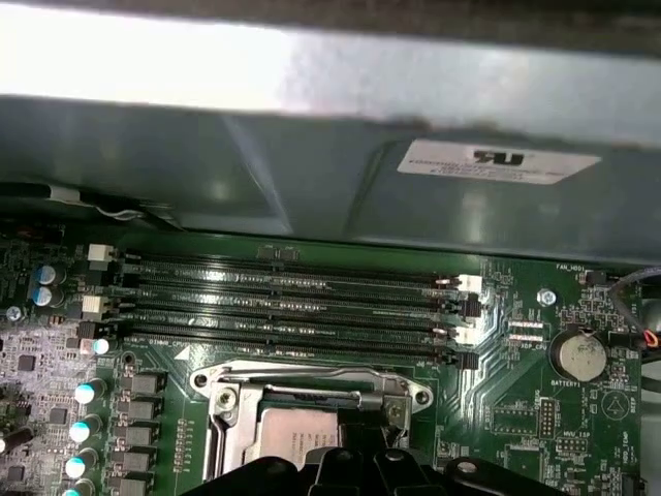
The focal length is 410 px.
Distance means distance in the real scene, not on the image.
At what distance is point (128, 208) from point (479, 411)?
0.541 feet

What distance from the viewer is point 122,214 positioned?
6.08 inches

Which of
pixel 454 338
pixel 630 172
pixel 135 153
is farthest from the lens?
pixel 454 338

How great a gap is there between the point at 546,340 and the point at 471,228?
8.4 centimetres

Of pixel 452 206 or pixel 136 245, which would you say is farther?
pixel 136 245

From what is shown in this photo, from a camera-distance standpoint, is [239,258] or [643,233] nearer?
[643,233]

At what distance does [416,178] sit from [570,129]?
0.098ft

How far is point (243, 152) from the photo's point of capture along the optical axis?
8.2 cm

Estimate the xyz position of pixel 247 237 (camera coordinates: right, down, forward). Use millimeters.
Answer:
(-36, -7, 177)

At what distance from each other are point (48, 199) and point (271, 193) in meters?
0.082

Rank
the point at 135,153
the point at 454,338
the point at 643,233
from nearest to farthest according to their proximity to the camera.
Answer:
1. the point at 135,153
2. the point at 643,233
3. the point at 454,338

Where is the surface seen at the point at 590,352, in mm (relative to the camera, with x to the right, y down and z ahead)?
(110, 42, 171)

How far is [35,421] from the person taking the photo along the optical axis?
17.0 centimetres

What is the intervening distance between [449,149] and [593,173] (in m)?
0.028

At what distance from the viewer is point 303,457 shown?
0.528ft

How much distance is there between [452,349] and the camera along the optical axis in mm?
171

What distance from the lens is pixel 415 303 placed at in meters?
0.174

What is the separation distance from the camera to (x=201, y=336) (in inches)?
6.83

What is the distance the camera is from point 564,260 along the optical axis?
177 millimetres

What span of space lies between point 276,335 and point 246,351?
0.015 meters

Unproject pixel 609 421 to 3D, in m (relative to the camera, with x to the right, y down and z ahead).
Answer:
(0.121, 0.072, 0.175)

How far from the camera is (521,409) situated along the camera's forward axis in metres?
0.174

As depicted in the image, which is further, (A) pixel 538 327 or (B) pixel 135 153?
(A) pixel 538 327
